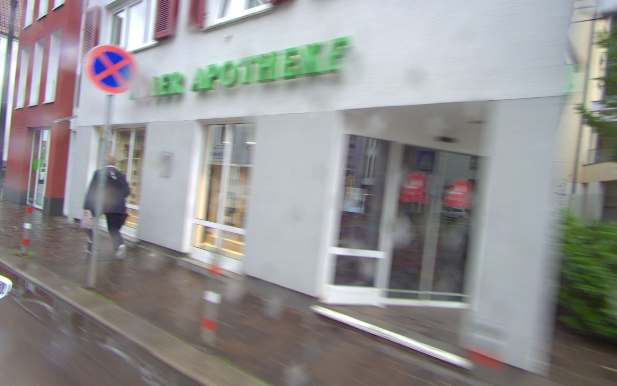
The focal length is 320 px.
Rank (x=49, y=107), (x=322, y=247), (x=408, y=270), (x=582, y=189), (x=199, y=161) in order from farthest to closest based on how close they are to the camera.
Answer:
(x=582, y=189), (x=49, y=107), (x=408, y=270), (x=199, y=161), (x=322, y=247)

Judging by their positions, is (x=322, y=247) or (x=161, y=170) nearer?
(x=322, y=247)

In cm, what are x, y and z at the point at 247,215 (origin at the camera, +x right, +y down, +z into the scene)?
(-88, 20, 453)

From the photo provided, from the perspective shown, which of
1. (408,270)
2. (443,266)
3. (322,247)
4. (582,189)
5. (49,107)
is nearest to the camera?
(322,247)

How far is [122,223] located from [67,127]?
525cm

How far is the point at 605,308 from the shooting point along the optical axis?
388cm

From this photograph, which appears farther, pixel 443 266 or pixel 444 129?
pixel 443 266

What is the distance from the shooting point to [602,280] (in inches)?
150

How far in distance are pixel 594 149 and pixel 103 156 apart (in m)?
21.3

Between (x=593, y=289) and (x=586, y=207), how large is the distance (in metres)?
14.2

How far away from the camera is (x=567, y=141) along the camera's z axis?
2573mm

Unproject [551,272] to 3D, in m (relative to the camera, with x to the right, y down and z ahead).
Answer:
(1.98, 0.56, 2.60)

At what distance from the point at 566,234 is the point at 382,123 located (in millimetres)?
2960

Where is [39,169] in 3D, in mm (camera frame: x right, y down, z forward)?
(-8540, -973, 10015)

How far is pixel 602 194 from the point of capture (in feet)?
44.8

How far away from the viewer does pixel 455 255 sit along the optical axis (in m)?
8.21

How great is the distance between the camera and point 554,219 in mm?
2624

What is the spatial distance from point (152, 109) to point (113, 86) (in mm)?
2228

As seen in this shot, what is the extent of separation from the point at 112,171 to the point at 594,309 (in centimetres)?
718

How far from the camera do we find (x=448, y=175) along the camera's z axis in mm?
7935

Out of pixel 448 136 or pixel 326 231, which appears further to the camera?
pixel 448 136

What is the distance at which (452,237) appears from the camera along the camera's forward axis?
805 cm

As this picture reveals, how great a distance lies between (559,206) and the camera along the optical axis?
2587mm
